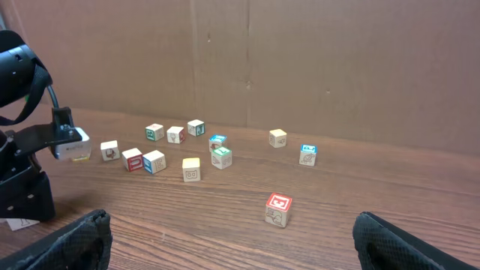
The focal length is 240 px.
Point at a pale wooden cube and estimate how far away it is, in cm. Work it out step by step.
Pixel: (190, 166)
Endpoints: (191, 158), (191, 181)
Apparent span = 181 - 158 = 23 px
Physical span ~ 4.0 cm
Depth = focal length * physical span / apparent span = 240 * 4.0 / 23 = 41.7 cm
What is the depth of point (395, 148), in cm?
55.1
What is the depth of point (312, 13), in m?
0.509
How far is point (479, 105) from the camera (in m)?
0.489
